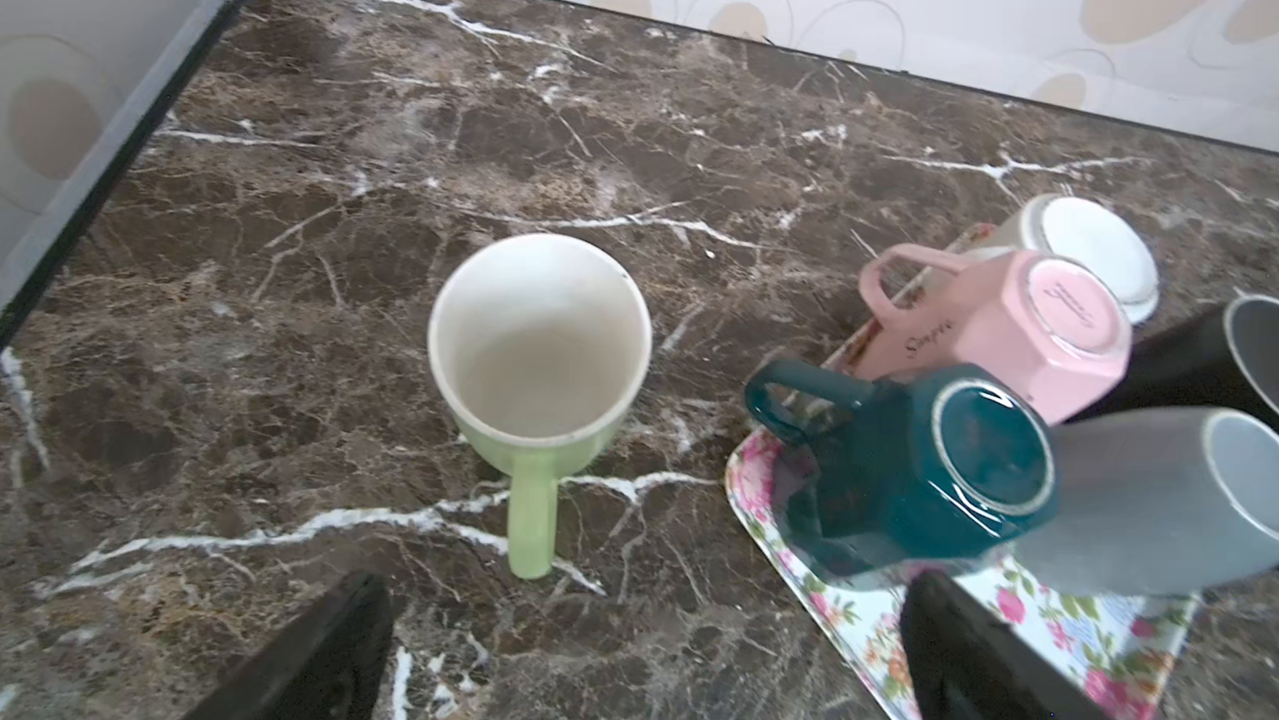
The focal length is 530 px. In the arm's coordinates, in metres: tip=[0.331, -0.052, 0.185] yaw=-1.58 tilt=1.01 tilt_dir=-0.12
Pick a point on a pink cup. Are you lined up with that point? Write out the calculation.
Pink cup: at (1024, 315)
Going straight down, the gripper lands at: (575, 630)
Gap right in the image ≈ 0.177 m
Gap up in the image ≈ 0.106 m
Image right, in the arm's axes = (cos(yaw), sin(yaw)) = (cos(-1.58), sin(-1.58)) = (-0.009, -1.000)
Image up, in the arm's axes = (-sin(yaw), cos(yaw)) = (1.000, -0.009)
Move = gap right × image right + gap up × image up = 0.177 × (-0.009, -1.000) + 0.106 × (1.000, -0.009) = (0.104, -0.178) m
New position = tip + move = (0.331, -0.052) + (0.104, -0.178) = (0.435, -0.230) m
Length of the move = √(0.104² + (-0.178)²) = 0.206 m
Lined up (within 0.02 m)? 0.206 ≥ 0.02, so no
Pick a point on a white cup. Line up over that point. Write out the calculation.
White cup: at (534, 282)
Going straight down, the gripper lands at: (575, 630)
Gap right in the image ≈ -0.031 m
Gap up in the image ≈ 0.122 m
Image right, in the arm's axes = (cos(yaw), sin(yaw)) = (cos(-1.58), sin(-1.58)) = (-0.009, -1.000)
Image up, in the arm's axes = (-sin(yaw), cos(yaw)) = (1.000, -0.009)
Move = gap right × image right + gap up × image up = -0.031 × (-0.009, -1.000) + 0.122 × (1.000, -0.009) = (0.122, 0.030) m
New position = tip + move = (0.331, -0.052) + (0.122, 0.030) = (0.453, -0.022) m
Length of the move = √(0.122² + 0.030²) = 0.126 m
Lined up already (within 0.02 m)? 0.126 ≥ 0.02, so no
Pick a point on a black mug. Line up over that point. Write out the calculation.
Black mug: at (1254, 357)
Going straight down, the gripper lands at: (575, 630)
Gap right in the image ≈ 0.318 m
Gap up in the image ≈ 0.104 m
Image right, in the arm's axes = (cos(yaw), sin(yaw)) = (cos(-1.58), sin(-1.58)) = (-0.009, -1.000)
Image up, in the arm's axes = (-sin(yaw), cos(yaw)) = (1.000, -0.009)
Move = gap right × image right + gap up × image up = 0.318 × (-0.009, -1.000) + 0.104 × (1.000, -0.009) = (0.101, -0.319) m
New position = tip + move = (0.331, -0.052) + (0.101, -0.319) = (0.432, -0.371) m
Length of the move = √(0.101² + (-0.319)²) = 0.335 m
Lined up already (within 0.02 m)? 0.335 ≥ 0.02, so no
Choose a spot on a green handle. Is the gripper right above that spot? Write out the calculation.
Green handle: at (534, 485)
Going straight down, the gripper lands at: (575, 630)
Gap right in the image ≈ -0.023 m
Gap up in the image ≈ 0.040 m
Image right, in the arm's axes = (cos(yaw), sin(yaw)) = (cos(-1.58), sin(-1.58)) = (-0.009, -1.000)
Image up, in the arm's axes = (-sin(yaw), cos(yaw)) = (1.000, -0.009)
Move = gap right × image right + gap up × image up = -0.023 × (-0.009, -1.000) + 0.040 × (1.000, -0.009) = (0.040, 0.023) m
New position = tip + move = (0.331, -0.052) + (0.040, 0.023) = (0.371, -0.029) m
Length of the move = √(0.040² + 0.023²) = 0.046 m
Lined up (within 0.02 m)? 0.046 ≥ 0.02, so no
